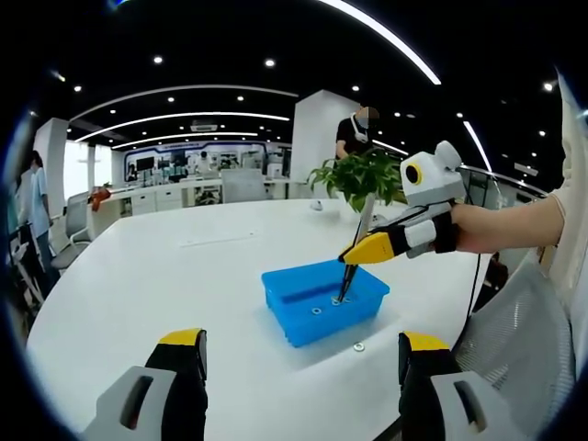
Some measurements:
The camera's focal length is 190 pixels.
| estimated depth of the point at (345,96) | 2.84 m |
| lens-to-point at (302,230) distance | 0.67 m |
| sensor-to-point at (243,140) distance | 4.66 m |
| line length the point at (455,299) to the point at (243,140) | 5.57 m |
| the point at (455,299) distance to camera | 0.31 m |
| measured depth of the point at (280,362) | 0.20 m |
